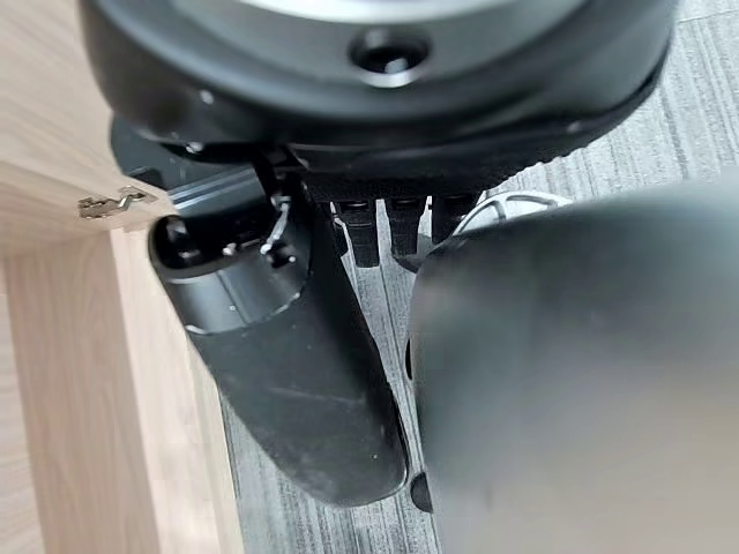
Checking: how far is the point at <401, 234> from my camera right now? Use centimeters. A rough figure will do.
about 13 centimetres
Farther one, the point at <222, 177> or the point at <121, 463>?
the point at <121, 463>
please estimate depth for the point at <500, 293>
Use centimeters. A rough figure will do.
about 8 centimetres
